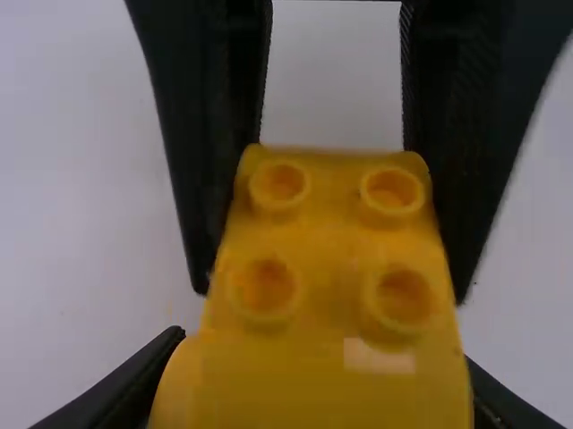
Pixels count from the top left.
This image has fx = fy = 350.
Determine how far the end effector tips are from the yellow block.

approximately 5.1 cm

